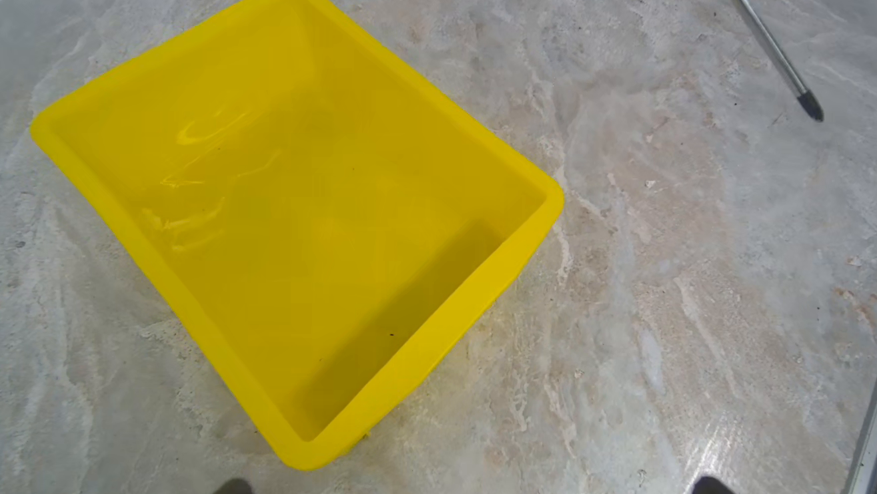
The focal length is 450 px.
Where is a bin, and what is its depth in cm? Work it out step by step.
Pixel: (50, 131)
Edges: (167, 303), (440, 91)
Size in pixels = sqrt((440 - 167)^2 + (303 - 91)^2) = 346 px
True size ≈ 17.3 cm
Depth = focal length * true size / size in pixels = 450 * 17.3 / 346 = 22.5 cm
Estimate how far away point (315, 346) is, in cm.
26.7
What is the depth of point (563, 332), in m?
0.288
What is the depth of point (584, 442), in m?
0.259
